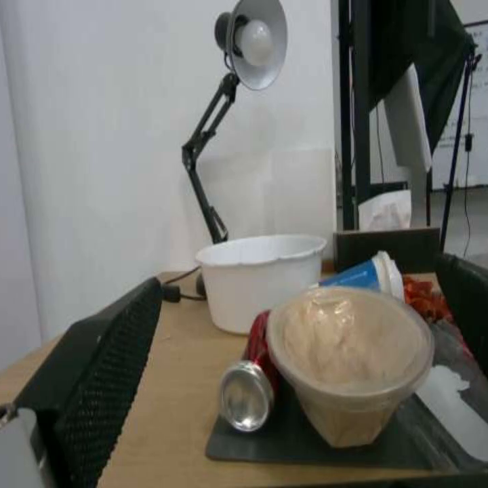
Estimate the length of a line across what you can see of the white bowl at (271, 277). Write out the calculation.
Real size ≈ 17.7 cm
Edges: (207, 295), (321, 264)
Apparent size = sqrt((321 - 207)^2 + (295 - 264)^2) = 118 px
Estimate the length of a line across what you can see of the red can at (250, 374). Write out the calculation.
Real size ≈ 11.9 cm
Edges: (241, 430), (261, 313)
Apparent size = sqrt((261 - 241)^2 + (430 - 313)^2) = 119 px
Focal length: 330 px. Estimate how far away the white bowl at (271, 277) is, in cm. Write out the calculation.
Depth = focal length * real size / apparent size = 330 * 17.7 / 118 = 49.5 cm
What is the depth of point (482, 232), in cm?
273.2
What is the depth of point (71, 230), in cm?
95.5
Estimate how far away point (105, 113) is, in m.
0.90
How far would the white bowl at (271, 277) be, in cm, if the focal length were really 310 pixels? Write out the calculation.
Depth = focal length * real size / apparent size = 310 * 17.7 / 118 = 46.5 cm
